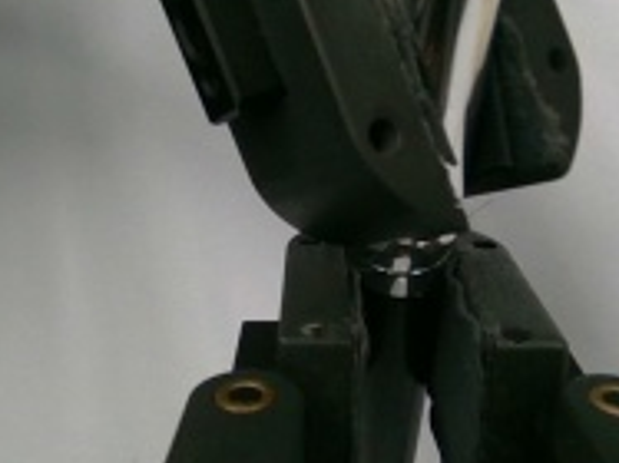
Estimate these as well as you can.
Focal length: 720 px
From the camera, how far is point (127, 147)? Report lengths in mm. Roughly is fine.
232 mm
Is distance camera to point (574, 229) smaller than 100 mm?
no
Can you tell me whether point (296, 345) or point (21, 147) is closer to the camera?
point (296, 345)
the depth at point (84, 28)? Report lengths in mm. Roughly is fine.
264 mm
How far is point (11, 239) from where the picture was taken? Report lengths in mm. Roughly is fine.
215 mm
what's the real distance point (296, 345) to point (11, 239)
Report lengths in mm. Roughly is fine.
166 mm
